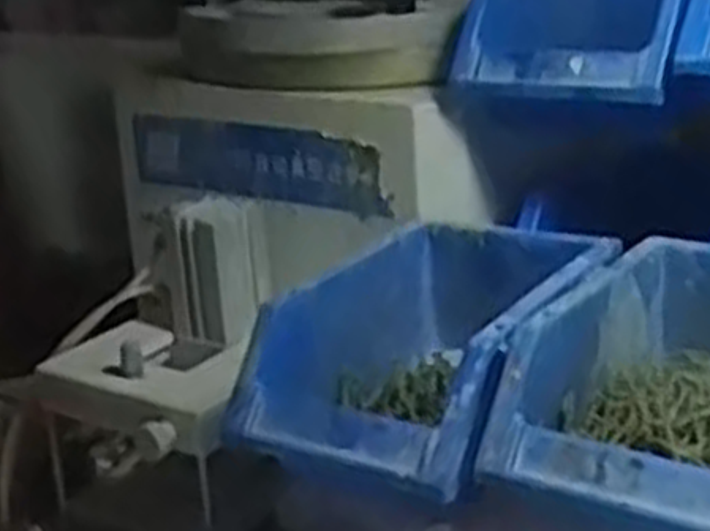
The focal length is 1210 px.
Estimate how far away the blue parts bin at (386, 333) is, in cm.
57.6
